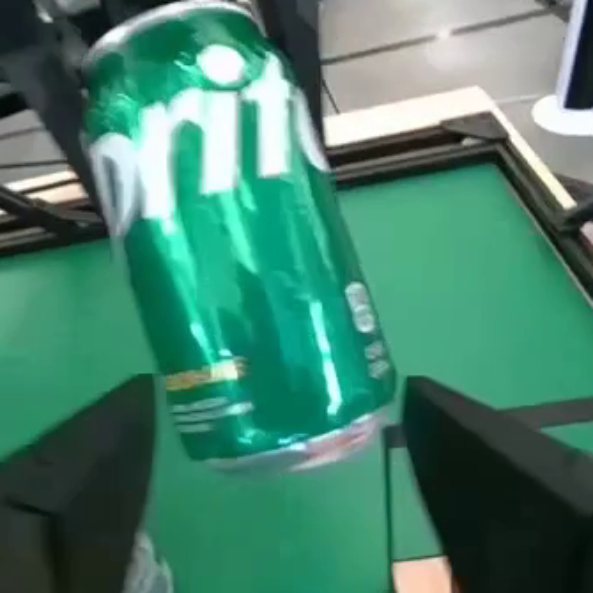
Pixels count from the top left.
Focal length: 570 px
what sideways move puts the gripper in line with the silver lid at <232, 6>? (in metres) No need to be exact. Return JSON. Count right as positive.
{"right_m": -0.01}
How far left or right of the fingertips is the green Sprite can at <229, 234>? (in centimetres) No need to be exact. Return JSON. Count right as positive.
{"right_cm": -1}
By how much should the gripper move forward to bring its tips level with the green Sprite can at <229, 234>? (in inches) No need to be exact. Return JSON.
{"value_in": 2}
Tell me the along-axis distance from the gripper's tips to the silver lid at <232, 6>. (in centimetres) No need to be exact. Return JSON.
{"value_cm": 8}
